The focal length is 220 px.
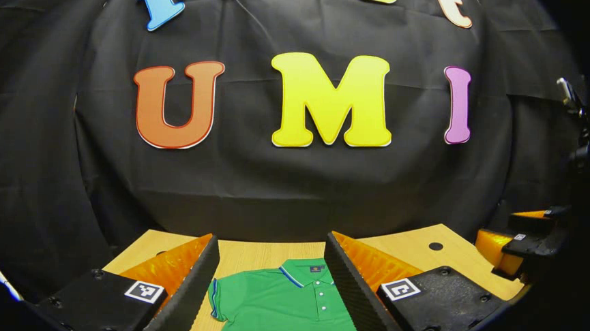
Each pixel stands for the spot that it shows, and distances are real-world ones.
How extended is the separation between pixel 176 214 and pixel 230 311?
1.330 ft

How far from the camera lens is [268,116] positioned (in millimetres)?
578

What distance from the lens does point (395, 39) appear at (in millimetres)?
545

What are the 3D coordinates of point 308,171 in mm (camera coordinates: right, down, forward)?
(38, 20, 594)

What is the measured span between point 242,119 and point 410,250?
2.137 ft

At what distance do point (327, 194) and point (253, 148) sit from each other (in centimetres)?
25.2

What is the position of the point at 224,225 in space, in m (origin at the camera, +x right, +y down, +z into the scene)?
(-0.214, 0.215, 0.626)

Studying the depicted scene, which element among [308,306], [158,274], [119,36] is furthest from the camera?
[119,36]

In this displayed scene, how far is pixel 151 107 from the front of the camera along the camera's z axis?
1.784 ft

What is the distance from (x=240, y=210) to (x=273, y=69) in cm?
47.7

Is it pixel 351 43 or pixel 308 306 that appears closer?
pixel 308 306

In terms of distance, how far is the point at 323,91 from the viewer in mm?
569

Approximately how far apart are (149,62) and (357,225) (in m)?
0.903

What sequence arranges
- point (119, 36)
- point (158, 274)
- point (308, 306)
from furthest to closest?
point (119, 36), point (308, 306), point (158, 274)

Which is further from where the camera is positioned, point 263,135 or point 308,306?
point 263,135

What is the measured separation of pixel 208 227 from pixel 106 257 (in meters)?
0.519

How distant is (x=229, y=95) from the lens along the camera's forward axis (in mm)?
565

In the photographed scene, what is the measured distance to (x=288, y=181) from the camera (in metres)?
0.599

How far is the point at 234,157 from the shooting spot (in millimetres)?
583

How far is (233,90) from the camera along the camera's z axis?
1.854 ft

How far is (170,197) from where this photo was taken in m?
0.587

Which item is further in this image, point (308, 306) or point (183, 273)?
point (308, 306)

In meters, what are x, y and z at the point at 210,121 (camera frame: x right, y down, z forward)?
(-0.236, -0.139, 0.567)
